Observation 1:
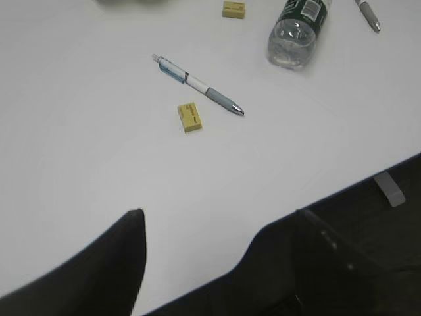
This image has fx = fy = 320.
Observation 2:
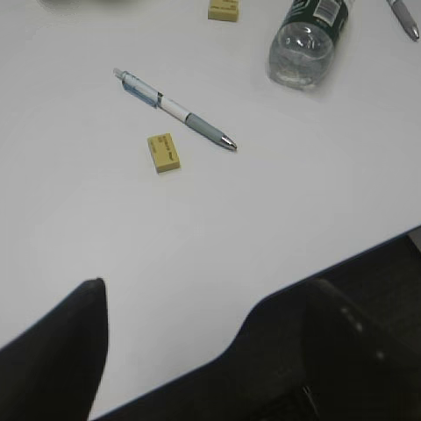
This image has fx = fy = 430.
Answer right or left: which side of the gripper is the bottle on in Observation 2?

right

